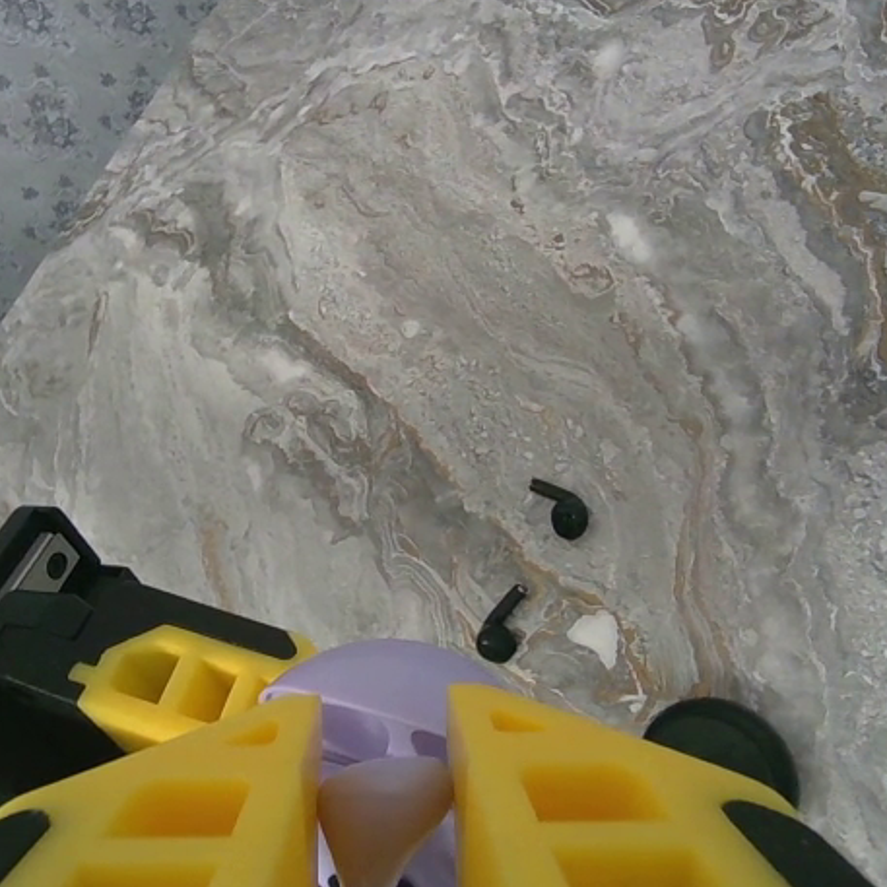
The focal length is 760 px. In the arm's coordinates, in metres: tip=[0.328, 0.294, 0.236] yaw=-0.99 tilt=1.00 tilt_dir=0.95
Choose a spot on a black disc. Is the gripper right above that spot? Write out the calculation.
Black disc: pixel (719, 732)
Where the gripper would land: (400, 727)
Offset right in the picture ~ 0.015 m
Offset up in the picture ~ 0.012 m
Picture right, in the arm's axes = (cos(yaw), sin(yaw)) = (cos(-0.99), sin(-0.99)) = (0.549, -0.836)
Picture up, in the arm's axes = (-sin(yaw), cos(yaw)) = (0.836, 0.549)
Move = offset right * picture right + offset up * picture up = 0.015 * (0.549, -0.836) + 0.012 * (0.836, 0.549) = (0.018, -0.006) m
Target = tip + move = (0.328, 0.294) + (0.018, -0.006) = (0.346, 0.288) m
Distance to move = sqrt(0.018**2 + (-0.006)**2) = 0.019 m
Lined up (within 0.02 m)? 0.019 < 0.02, so yes
